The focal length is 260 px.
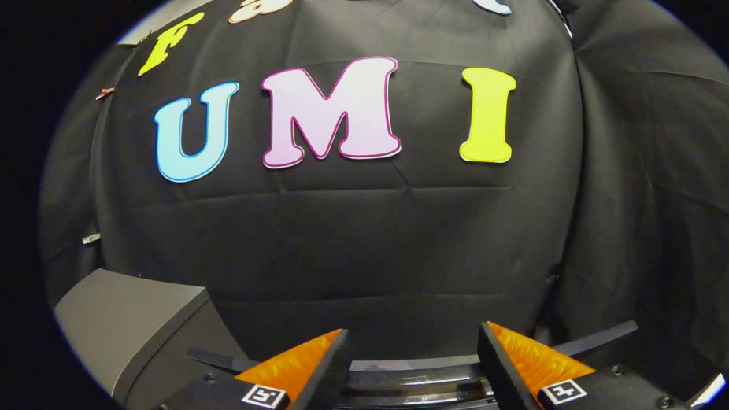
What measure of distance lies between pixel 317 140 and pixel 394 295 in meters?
0.516

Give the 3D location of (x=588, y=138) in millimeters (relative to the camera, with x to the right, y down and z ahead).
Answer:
(650, -265, 535)

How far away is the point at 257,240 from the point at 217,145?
13.24 inches

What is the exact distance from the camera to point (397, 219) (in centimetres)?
64.7

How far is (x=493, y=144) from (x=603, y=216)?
0.401 metres

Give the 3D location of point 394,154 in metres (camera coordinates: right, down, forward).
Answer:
(0.071, -0.144, 0.625)

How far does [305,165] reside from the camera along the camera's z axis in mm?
640

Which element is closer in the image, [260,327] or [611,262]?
[611,262]

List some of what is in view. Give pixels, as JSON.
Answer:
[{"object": "top-loading washing machine", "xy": [410, 396]}, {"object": "grey lid", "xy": [122, 317]}]

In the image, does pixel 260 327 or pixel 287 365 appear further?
pixel 260 327

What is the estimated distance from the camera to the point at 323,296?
68.2cm

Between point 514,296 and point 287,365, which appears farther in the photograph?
point 514,296

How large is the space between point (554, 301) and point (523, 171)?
516mm

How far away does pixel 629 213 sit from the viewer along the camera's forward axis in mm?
397

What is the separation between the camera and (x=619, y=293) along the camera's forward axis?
389 millimetres

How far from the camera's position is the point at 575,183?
60.3cm

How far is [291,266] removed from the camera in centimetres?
67.6

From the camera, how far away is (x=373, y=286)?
672 mm
